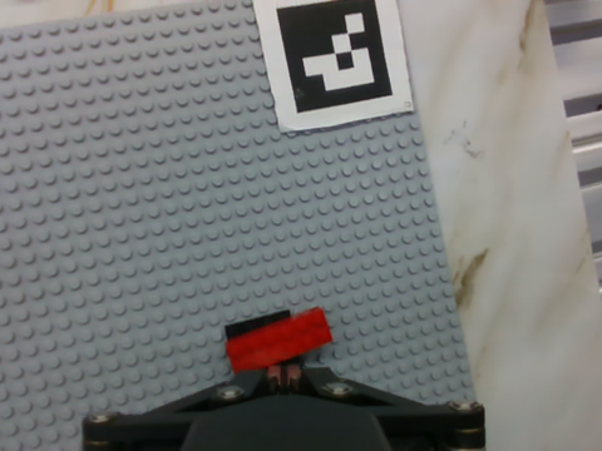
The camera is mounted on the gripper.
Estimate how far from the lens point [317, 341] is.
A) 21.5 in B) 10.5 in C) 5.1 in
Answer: B)
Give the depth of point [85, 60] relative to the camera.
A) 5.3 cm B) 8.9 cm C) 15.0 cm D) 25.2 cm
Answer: D)
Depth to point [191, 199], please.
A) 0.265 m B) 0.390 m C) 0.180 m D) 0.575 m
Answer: A)
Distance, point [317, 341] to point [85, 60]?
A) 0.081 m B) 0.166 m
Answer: B)
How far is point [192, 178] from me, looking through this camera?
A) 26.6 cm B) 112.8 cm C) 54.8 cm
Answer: A)
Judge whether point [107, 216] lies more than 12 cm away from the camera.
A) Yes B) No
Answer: A)
